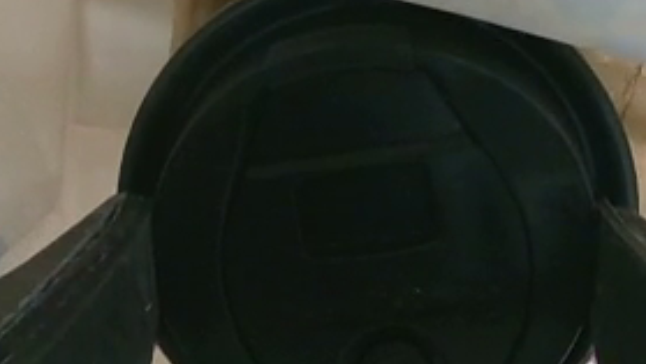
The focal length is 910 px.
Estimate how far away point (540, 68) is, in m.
0.137
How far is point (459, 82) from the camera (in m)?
0.129
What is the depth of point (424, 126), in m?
0.131
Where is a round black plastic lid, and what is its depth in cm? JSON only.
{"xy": [378, 177], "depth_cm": 13.3}
